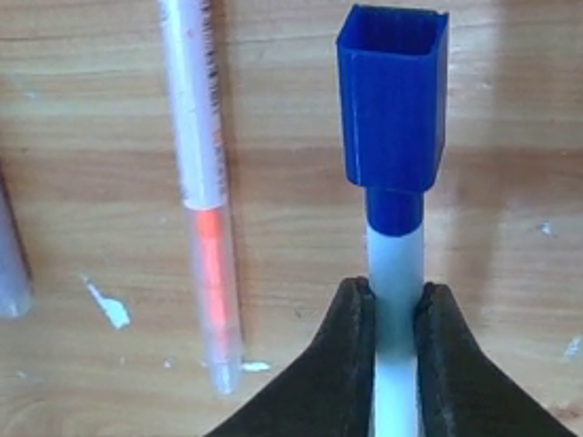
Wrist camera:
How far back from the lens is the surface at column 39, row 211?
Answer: approx. 22.0 cm
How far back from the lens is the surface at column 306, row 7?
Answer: approx. 16.3 cm
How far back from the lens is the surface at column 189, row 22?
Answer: approx. 16.6 cm
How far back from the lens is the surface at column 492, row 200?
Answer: approx. 16.6 cm
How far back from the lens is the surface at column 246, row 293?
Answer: approx. 20.5 cm
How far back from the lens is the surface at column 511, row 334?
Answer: approx. 17.9 cm
